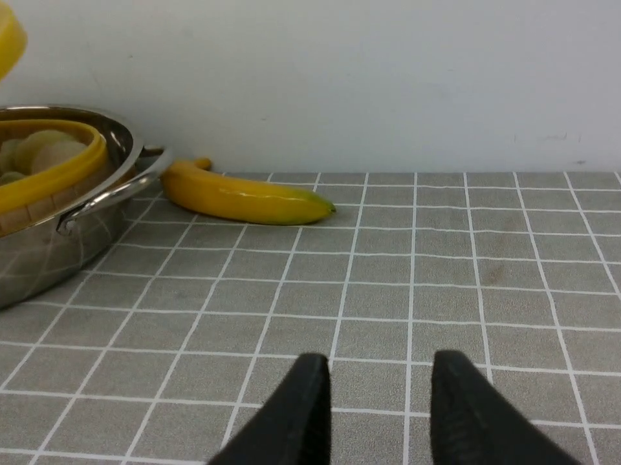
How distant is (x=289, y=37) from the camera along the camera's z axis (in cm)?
54.2

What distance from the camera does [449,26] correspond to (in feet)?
1.68

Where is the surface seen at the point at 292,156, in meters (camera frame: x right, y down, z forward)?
(-0.018, -0.079, 0.611)

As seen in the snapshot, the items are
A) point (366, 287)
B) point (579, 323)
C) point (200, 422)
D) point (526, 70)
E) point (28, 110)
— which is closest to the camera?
point (200, 422)

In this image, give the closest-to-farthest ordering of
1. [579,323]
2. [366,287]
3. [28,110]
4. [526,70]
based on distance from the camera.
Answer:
[579,323] < [366,287] < [526,70] < [28,110]

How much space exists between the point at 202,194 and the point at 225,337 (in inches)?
6.52

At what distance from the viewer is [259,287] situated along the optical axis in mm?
439

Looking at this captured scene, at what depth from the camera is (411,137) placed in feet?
1.89

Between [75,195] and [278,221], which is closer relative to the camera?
[75,195]

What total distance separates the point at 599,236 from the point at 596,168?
0.433 feet

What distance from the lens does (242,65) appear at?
56.6 cm

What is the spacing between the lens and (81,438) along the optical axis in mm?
331

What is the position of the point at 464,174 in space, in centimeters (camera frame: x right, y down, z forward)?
(15.4, -5.8, 57.8)

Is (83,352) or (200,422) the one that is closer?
(200,422)

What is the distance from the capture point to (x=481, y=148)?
57.0 centimetres

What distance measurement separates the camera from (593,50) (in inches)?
19.71

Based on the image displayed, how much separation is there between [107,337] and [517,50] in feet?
1.34

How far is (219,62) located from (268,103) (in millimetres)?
58

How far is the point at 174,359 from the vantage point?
1.247 feet

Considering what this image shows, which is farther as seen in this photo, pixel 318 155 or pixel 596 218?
pixel 318 155

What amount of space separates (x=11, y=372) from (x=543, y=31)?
1.583 ft

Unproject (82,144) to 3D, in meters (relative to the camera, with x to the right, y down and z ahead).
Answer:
(-0.187, -0.073, 0.507)

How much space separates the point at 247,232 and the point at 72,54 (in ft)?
0.83
